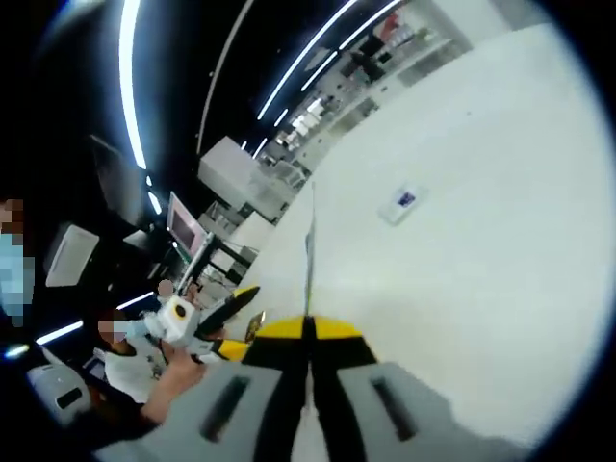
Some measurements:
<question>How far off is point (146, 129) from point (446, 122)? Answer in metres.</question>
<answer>Roughly 3.490 metres.</answer>
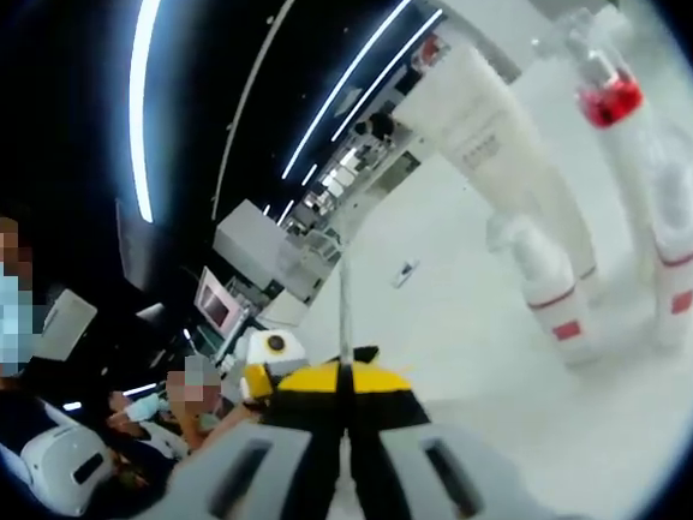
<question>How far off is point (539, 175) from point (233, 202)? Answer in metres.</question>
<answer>Roughly 5.564 metres.</answer>
